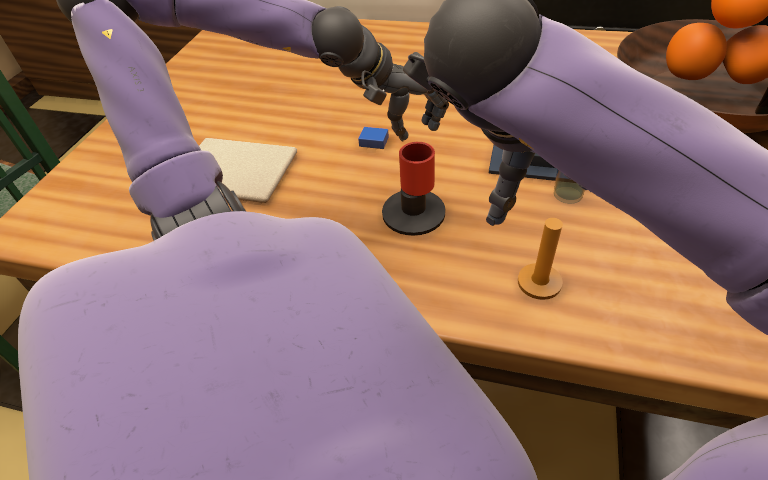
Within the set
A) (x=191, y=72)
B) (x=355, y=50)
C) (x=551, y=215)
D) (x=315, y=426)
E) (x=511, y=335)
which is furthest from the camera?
(x=191, y=72)

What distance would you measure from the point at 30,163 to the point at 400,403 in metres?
1.373

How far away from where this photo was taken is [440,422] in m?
0.401

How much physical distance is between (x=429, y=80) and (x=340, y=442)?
255 mm

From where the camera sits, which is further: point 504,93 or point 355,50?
point 355,50

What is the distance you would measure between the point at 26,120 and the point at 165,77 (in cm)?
95.1

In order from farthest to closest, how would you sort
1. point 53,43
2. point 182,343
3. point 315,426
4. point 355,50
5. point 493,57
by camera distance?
point 53,43
point 355,50
point 182,343
point 315,426
point 493,57

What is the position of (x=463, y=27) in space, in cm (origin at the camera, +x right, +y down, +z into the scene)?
(4.4, -11.7, 28.5)

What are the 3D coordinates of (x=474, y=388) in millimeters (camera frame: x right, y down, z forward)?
(78, 128, 445)

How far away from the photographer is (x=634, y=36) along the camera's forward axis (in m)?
1.187

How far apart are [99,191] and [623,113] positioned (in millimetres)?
1057

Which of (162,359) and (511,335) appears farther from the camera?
(511,335)

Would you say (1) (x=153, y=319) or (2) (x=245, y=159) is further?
(2) (x=245, y=159)

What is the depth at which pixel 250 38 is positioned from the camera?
652 millimetres

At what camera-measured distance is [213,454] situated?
34.9cm

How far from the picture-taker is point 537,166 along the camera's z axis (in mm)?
1003

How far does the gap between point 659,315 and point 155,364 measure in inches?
27.19

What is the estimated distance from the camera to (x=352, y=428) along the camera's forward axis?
382 mm

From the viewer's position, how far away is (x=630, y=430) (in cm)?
142.1

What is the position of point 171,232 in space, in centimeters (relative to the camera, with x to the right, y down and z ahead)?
(-21.7, -0.8, 52.7)

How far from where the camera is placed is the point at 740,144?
25.2cm

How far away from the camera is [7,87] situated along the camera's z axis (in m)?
1.246

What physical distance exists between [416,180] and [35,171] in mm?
1109
